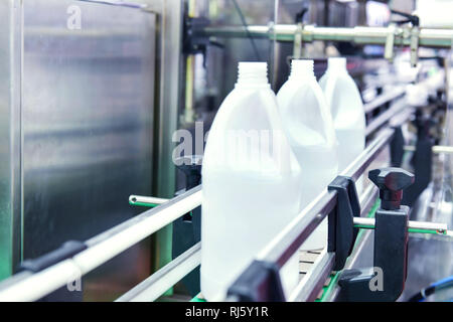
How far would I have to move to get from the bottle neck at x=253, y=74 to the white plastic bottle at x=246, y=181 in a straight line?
About 13.0 centimeters.
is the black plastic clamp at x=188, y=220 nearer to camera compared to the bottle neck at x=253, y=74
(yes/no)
No.
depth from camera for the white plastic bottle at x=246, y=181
About 101.4 centimeters.
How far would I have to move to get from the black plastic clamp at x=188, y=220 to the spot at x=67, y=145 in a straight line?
About 44.9 centimeters.
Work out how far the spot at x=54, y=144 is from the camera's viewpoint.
About 154.1 centimeters.
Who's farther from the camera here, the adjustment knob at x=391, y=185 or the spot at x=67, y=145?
The spot at x=67, y=145.
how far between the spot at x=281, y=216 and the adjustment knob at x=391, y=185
About 19.2 centimeters.
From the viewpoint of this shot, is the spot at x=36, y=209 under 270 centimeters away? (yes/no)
Yes.
